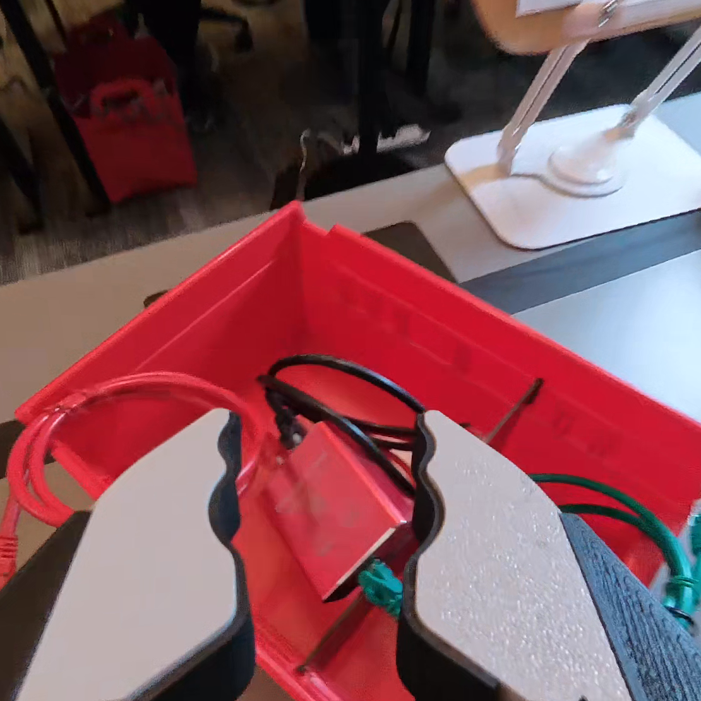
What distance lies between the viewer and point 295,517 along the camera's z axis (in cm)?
23.0

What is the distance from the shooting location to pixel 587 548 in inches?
3.22

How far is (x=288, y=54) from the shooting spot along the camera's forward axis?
2.291m

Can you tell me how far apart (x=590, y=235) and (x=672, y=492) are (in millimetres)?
283

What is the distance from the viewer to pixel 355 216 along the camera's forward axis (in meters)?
0.512

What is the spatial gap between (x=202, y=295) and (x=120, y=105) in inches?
59.70

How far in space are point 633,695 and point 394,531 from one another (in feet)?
0.499

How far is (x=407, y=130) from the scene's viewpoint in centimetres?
188.6

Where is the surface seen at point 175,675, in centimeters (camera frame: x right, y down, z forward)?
(-2.2, 4.2, 5.7)

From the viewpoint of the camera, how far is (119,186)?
1.683 metres

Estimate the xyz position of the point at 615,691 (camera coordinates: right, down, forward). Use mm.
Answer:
(33, 43, 58)

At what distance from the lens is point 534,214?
50.5 centimetres

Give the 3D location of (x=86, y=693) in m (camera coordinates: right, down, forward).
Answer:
(-0.033, 0.042, 0.054)

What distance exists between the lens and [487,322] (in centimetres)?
29.5

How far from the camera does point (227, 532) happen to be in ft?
0.316

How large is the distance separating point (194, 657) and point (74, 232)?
1.837 meters
